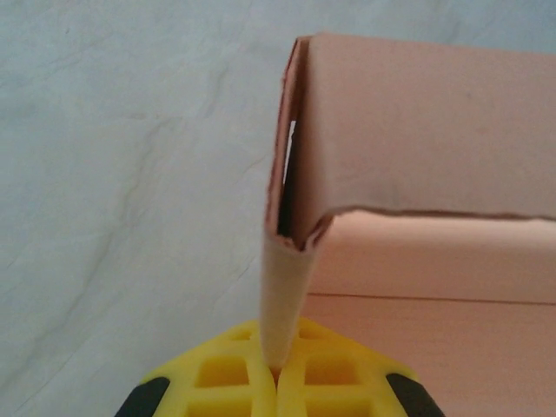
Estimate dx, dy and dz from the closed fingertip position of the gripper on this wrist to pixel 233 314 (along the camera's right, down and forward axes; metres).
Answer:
(-0.023, 0.023, 0.097)

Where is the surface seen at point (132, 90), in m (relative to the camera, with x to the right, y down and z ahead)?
(-0.088, -0.075, 0.213)

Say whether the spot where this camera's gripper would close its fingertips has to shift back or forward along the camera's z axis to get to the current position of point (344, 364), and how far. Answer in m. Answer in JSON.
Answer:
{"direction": "back", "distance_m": 0.023}

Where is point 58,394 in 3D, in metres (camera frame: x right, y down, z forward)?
(-0.103, 0.089, 0.162)

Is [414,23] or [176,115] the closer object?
[176,115]

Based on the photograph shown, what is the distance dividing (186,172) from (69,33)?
0.118m

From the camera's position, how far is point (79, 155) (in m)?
0.195

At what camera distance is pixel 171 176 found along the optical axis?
20.3 cm

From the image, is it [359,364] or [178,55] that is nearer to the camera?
[359,364]

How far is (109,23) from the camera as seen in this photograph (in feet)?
0.729

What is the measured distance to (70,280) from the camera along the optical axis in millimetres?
177

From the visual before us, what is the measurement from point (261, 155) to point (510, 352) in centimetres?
16.2

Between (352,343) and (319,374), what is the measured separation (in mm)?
10

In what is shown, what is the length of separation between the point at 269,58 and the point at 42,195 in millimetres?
169

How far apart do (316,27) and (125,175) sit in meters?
0.180

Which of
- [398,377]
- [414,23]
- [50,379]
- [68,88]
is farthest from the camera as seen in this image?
[414,23]

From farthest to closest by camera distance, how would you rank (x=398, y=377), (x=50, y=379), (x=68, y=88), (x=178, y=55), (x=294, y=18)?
(x=294, y=18) > (x=178, y=55) > (x=68, y=88) > (x=50, y=379) > (x=398, y=377)

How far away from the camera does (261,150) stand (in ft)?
0.724

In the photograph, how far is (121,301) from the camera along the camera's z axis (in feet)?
0.588

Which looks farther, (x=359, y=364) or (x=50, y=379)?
(x=50, y=379)

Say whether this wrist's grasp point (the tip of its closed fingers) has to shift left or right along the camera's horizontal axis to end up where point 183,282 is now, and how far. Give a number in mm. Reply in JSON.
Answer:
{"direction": "left", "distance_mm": 50}

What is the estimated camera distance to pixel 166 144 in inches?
8.19

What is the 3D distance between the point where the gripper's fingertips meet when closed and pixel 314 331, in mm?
16

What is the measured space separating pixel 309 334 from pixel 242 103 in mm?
180

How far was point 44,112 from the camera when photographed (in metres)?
0.197

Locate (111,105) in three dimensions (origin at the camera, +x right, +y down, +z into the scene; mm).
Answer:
(-99, -64, 207)

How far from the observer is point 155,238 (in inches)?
7.55
